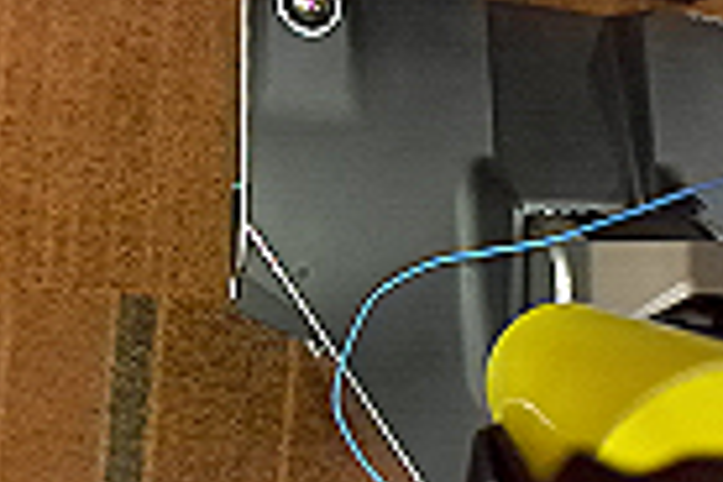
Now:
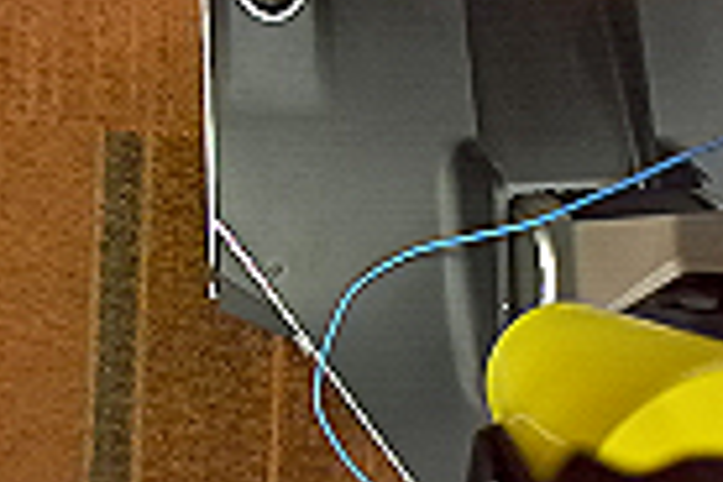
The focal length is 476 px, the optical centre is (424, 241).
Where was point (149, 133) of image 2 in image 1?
[163, 296]
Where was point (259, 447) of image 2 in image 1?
out of view
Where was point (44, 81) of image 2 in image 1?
[61, 249]
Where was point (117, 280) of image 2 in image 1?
[125, 441]
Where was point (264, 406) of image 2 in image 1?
out of view
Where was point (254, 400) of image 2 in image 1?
out of view
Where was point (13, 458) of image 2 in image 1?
out of view
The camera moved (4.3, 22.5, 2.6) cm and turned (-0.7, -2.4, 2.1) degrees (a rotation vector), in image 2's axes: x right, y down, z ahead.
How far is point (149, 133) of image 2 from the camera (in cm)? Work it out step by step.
Match in image 1: (163, 296)
Lens distortion: small
With the camera's turn undone = (163, 296) rotated by (0.7, 2.4, -2.1) degrees = (191, 298)
Disparity in y = 298 - 133 = 165 px
Pixels from centre = 298 - 241 = 57 px
Depth = (focal length * move down - pixels from centre * move ahead) / disparity = (476 * 22.5 - 57 * 2.6) / 165 = (10710 - 148.2) / 165 = 10561.8 / 165 = 64.0 cm
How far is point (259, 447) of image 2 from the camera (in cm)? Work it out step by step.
Match in image 1: out of view, so can't triangulate
Depth ~ 68.6 cm
